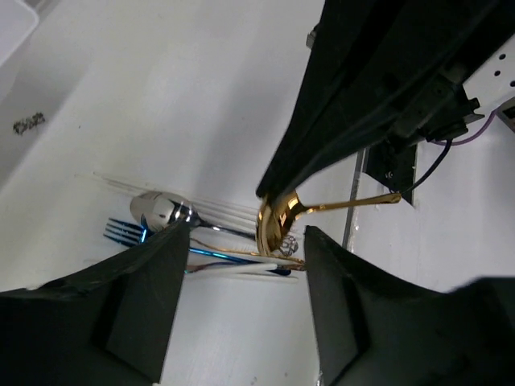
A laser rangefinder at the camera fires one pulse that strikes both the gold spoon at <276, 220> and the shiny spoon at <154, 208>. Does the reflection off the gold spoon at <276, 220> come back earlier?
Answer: yes
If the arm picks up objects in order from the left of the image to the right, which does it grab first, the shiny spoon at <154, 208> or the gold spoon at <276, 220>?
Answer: the shiny spoon
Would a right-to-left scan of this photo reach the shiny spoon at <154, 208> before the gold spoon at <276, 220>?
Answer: no
